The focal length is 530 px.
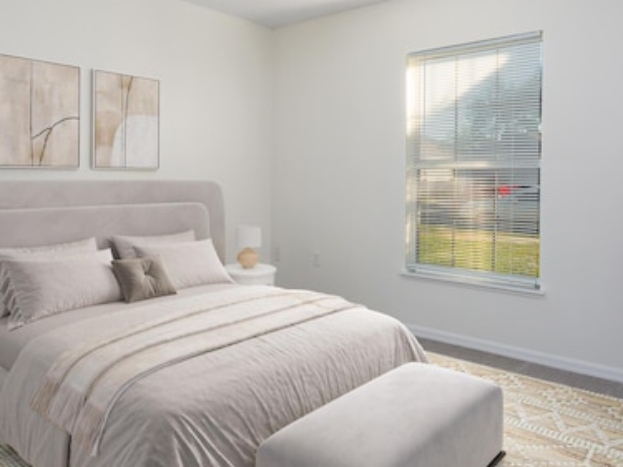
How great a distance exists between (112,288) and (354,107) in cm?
261

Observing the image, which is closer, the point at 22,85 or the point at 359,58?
the point at 22,85

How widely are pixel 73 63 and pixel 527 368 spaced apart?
12.5 feet

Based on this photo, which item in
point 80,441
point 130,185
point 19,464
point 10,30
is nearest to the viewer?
point 80,441

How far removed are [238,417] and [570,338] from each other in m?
2.64

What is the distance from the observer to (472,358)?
391 centimetres

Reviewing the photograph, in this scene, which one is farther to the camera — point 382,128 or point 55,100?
point 382,128

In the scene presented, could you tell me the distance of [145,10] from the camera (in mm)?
4038

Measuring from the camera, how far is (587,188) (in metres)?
3.55

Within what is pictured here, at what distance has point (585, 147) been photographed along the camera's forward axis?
3531mm

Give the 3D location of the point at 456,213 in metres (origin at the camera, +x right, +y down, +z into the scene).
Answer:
(1.14, -0.17, 4.24)

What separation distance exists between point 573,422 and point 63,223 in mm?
3249

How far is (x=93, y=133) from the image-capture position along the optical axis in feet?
12.4

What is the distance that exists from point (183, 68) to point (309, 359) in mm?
3018

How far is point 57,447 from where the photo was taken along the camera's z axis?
2108 millimetres

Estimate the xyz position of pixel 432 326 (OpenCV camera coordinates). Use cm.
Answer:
(97, 74, 434)

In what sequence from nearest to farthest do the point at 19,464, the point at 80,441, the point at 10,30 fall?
the point at 80,441 → the point at 19,464 → the point at 10,30

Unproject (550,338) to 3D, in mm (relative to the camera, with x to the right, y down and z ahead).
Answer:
(1650, 714, 3780)

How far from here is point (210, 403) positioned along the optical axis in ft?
6.37

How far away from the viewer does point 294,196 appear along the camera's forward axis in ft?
16.9

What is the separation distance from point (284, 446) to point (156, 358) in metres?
0.63

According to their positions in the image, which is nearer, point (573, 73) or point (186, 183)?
point (573, 73)

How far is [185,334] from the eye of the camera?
2393mm
